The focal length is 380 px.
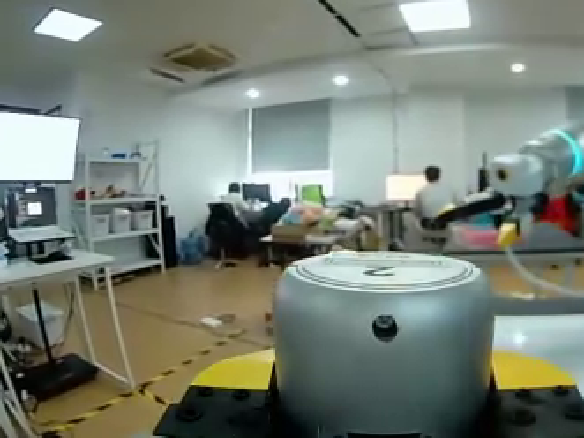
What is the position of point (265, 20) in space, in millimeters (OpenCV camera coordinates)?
(-339, -1837, 3181)

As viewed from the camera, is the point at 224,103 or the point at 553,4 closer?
the point at 553,4

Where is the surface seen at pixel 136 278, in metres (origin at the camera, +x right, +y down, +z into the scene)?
(-1.982, 0.741, 4.388)

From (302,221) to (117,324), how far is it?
1.311 m

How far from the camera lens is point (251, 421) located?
74 mm

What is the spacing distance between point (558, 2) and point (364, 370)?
11.690ft

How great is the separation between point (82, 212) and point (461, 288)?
4797 millimetres

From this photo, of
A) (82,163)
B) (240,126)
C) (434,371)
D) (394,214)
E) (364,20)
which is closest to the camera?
(434,371)

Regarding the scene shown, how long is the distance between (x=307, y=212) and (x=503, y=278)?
2128 mm

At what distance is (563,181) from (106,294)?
412.7 cm

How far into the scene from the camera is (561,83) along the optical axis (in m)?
3.782

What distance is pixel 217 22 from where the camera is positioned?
10.376ft

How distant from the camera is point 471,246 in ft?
5.249

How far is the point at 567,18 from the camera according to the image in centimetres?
239.5

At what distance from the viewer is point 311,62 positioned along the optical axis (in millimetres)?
4195

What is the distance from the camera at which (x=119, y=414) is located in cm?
157.3

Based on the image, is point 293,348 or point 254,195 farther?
point 254,195

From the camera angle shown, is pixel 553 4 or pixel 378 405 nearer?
pixel 378 405

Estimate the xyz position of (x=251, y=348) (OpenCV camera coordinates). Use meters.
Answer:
(-0.309, 0.875, 2.449)

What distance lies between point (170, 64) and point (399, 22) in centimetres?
276.9

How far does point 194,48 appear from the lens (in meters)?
3.759

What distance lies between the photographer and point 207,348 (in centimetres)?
244.4

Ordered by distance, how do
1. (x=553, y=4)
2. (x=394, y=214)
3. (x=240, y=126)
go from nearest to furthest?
(x=553, y=4), (x=394, y=214), (x=240, y=126)
